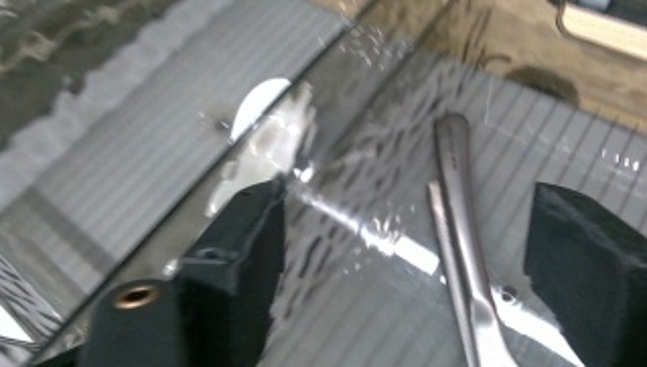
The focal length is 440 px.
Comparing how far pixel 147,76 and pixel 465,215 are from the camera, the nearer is pixel 465,215.
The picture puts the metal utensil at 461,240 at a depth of 202 mm.
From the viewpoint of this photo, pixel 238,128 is 264 mm away.
